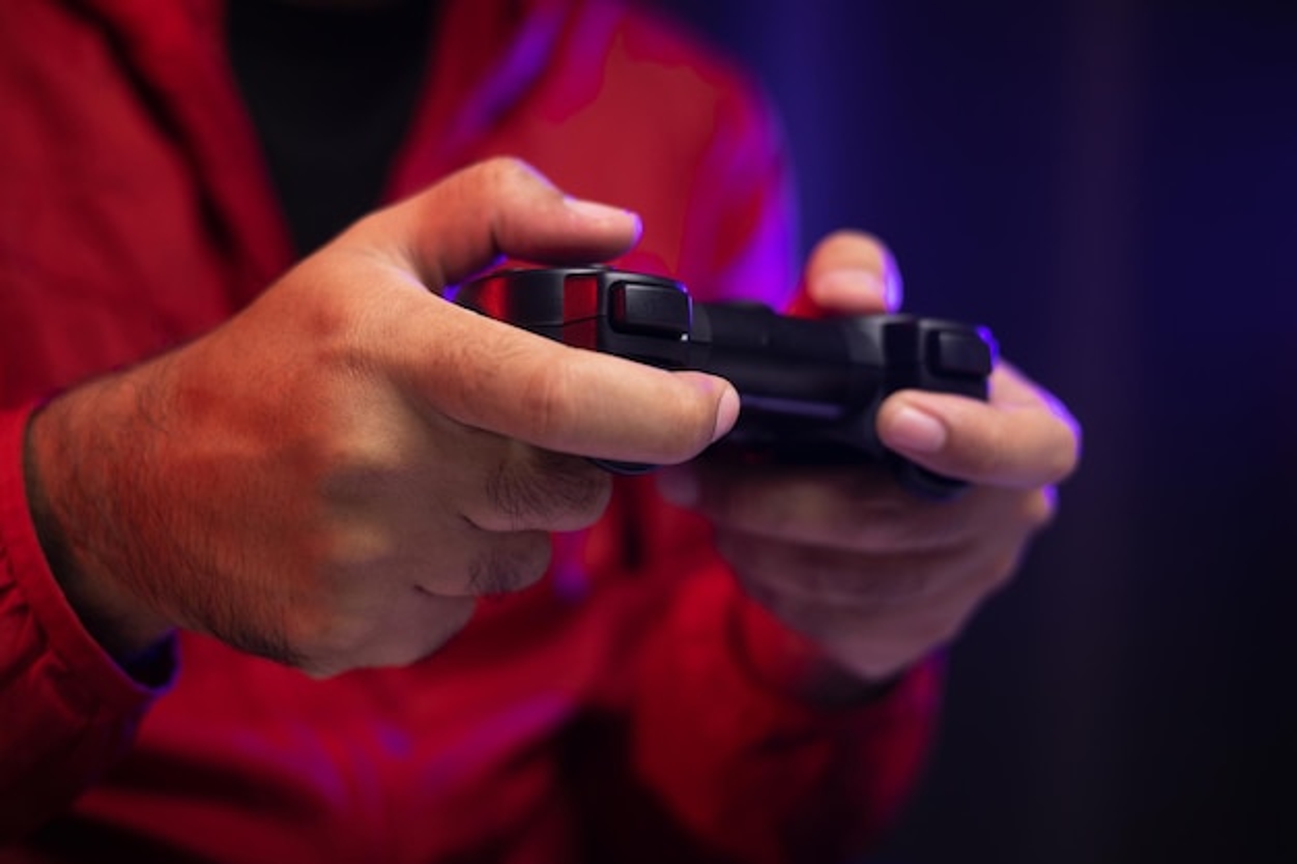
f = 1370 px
Query: How far into the scene is the point at (185, 736), counting from the camera in centimetres?
Result: 48.5
Query: quick q: the point at (77, 688) farther from cam than the point at (701, 398)? Return a boolean.
Result: true
Query: Can you measure the black game controller located at (755, 357) to the point at (856, 349) in centimetres?
Result: 4.3
